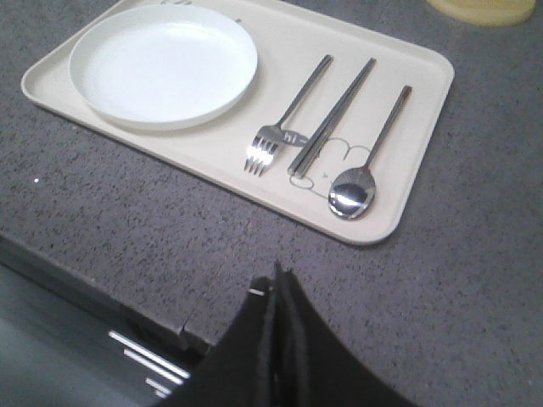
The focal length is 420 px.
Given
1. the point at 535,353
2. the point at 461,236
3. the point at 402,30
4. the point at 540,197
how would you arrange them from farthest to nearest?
1. the point at 402,30
2. the point at 540,197
3. the point at 461,236
4. the point at 535,353

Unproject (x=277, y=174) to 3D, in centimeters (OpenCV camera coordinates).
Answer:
(0.8, -1.7, 36.4)

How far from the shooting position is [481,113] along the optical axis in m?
0.421

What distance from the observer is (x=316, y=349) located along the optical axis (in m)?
0.077

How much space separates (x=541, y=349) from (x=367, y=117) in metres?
0.237

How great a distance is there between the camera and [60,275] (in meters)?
0.317

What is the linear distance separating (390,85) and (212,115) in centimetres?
19.2

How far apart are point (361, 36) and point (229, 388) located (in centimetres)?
47.7

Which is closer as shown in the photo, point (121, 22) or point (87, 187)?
point (87, 187)

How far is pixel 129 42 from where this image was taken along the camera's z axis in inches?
17.80

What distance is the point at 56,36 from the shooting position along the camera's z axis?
0.458 metres

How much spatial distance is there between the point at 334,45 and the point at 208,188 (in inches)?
9.42

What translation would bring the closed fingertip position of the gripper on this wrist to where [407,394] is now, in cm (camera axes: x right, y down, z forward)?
(8.4, 9.5, 14.9)

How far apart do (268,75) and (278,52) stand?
42mm

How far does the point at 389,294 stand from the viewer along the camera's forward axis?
0.304 meters

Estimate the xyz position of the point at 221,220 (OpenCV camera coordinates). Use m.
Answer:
(-0.038, 0.021, 0.335)

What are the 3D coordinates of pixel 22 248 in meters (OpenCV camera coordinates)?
(-0.183, 0.040, 0.313)

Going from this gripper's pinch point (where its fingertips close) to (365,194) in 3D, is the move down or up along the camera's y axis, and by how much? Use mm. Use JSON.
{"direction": "up", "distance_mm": 31}

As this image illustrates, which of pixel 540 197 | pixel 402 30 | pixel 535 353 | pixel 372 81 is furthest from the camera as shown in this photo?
pixel 402 30

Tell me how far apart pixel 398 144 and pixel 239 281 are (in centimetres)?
19.9

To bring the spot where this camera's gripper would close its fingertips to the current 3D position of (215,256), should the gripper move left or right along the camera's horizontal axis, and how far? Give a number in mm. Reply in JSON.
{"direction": "left", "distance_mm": 44}

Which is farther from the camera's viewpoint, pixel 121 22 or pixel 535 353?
pixel 121 22

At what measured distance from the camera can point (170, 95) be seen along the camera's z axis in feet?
1.345

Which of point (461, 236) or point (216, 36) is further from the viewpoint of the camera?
point (216, 36)

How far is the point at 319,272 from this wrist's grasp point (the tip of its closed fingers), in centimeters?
20.0

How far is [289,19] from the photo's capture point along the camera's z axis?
0.499 meters

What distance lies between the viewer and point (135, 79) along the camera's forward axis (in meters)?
0.421
